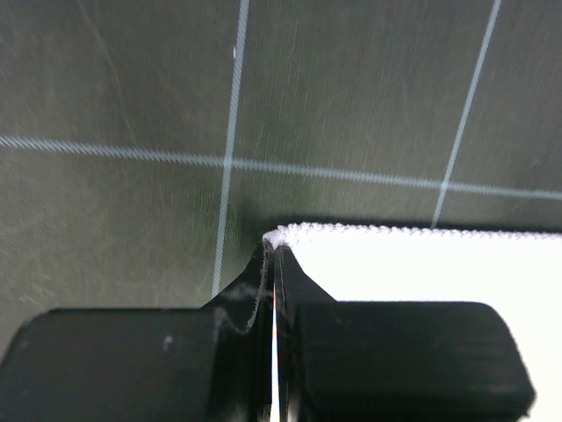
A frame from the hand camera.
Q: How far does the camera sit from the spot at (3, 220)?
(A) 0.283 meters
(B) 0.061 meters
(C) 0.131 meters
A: C
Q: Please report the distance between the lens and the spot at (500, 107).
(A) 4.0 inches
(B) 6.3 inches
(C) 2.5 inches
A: B
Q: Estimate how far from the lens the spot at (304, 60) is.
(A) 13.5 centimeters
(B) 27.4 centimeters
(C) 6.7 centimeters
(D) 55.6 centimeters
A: A
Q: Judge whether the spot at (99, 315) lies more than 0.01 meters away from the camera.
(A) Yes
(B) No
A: A
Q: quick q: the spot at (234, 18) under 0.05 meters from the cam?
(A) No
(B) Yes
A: A
